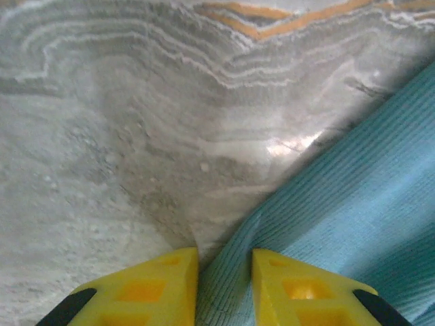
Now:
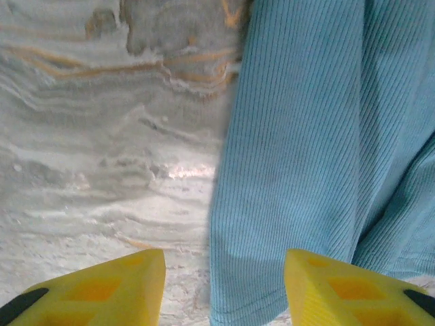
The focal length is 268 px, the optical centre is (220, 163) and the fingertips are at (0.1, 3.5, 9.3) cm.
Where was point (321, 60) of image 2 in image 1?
out of view
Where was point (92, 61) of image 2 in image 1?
[298, 5]
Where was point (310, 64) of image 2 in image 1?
out of view
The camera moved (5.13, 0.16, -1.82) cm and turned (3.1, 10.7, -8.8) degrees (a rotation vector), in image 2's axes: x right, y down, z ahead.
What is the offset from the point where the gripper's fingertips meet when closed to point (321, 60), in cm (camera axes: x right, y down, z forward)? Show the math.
Match in image 1: out of view, so can't triangulate
Estimated depth ≈ 9.6 cm
Right of the camera = (x − centre x) × depth / focal length = (321 − 220) × 9.6 / 268 = 3.6 cm
Down from the camera = (y − centre y) × depth / focal length = (60 − 163) × 9.6 / 268 = -3.7 cm
Offset = (right, down, depth) − fingertips = (3.6, -3.7, 9.6) − (0.1, 3.5, 9.3) = (3.5, -7.2, 0.3) cm
Would closing now pinch that exact spot? no
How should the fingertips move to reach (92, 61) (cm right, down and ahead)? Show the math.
Match in image 1: (298, 5)
Lens distortion: small
With the camera's turn undone = (298, 5) rotated by (-3.1, -10.7, 8.8) degrees = (265, 39)
Parallax in x = 265 − 92 = 173 px
Pixels from centre = 265 − 220 = 45 px
Depth = (focal length × move right − pixels from centre × move ahead) / parallax = (268 × 5.13 − 45 × (-1.82)) / 173 = (1374.84 − (-81.9)) / 173 = 1456.74 / 173 = 8.4 cm
Right of the camera = (x − centre x) × depth / focal length = (92 − 220) × 8.4 / 268 = -4.0 cm
Down from the camera = (y − centre y) × depth / focal length = (61 − 163) × 8.4 / 268 = -3.2 cm
Offset = (right, down, depth) − fingertips = (-4.0, -3.2, 8.4) − (0.1, 3.5, 9.3) = (-4.1, -6.7, -0.9) cm
Would closing now pinch that exact spot? no
